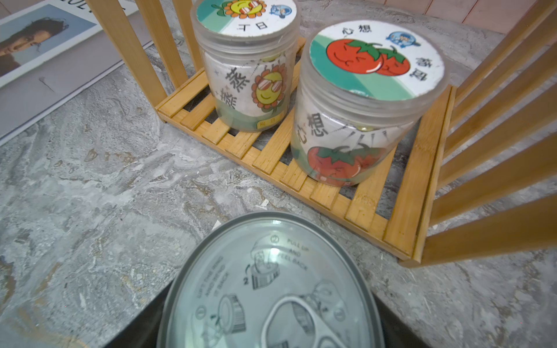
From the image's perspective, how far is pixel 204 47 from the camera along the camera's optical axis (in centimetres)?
14.4

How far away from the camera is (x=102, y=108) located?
0.839 ft

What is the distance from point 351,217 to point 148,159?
21.4 cm

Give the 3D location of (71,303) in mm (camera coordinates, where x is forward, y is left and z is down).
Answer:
(153, 154, 97)

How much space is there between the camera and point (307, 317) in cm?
7.4

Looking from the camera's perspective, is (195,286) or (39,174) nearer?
(195,286)

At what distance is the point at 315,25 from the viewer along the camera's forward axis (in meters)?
0.348

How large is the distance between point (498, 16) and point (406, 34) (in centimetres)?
40.1

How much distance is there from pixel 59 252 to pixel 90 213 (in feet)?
0.118

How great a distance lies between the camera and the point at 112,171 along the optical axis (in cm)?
21.0

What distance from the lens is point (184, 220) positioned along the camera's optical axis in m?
0.183

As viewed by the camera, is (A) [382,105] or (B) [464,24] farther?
(B) [464,24]

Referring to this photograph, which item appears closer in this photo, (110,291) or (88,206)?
(110,291)

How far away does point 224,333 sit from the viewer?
0.072 meters

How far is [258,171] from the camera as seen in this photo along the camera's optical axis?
188mm

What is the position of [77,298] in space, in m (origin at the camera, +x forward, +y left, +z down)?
(0.155, 0.151, 0.094)

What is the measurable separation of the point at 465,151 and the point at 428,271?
0.096 m

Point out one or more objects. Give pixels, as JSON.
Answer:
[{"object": "pull-ring tin", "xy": [271, 271]}]
